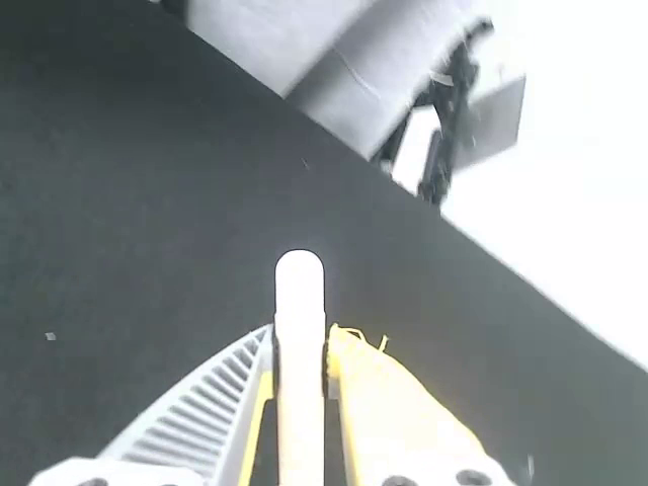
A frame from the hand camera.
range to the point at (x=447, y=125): 130.5 cm
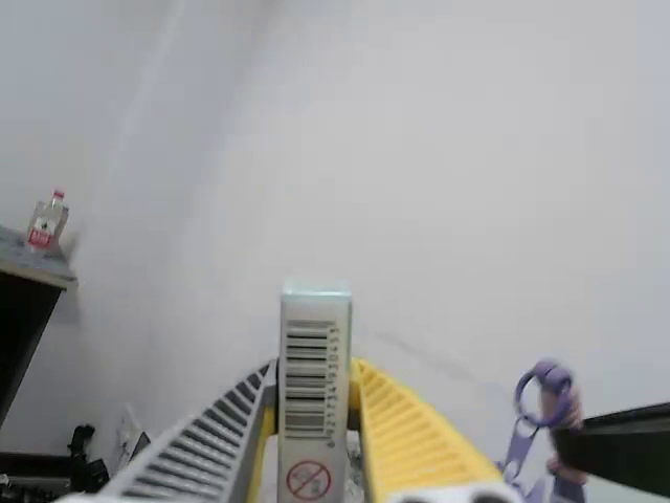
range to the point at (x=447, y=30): 104.9 cm
